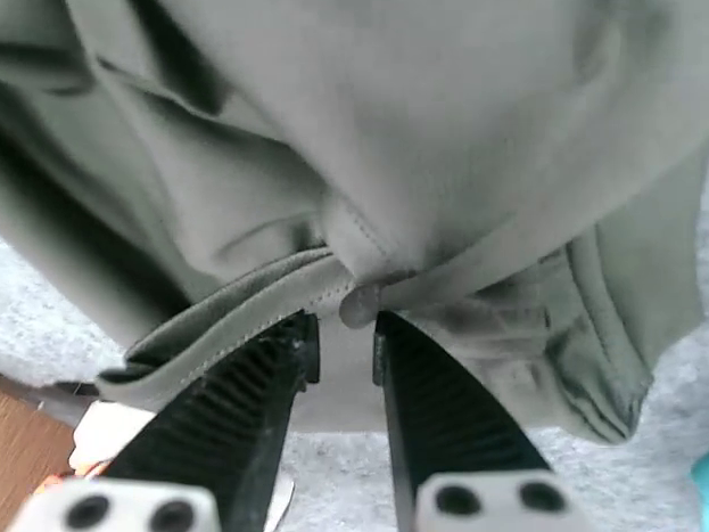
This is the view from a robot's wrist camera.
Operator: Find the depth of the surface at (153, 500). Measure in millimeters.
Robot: 75 mm.
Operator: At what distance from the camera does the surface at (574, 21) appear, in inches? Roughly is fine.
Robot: 3 in.
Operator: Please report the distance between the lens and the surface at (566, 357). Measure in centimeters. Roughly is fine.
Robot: 14 cm.
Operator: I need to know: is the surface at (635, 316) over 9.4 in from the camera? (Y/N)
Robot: N.
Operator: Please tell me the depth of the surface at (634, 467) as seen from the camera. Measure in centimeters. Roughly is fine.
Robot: 19 cm.
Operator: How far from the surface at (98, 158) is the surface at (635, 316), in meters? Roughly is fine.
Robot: 0.13 m.
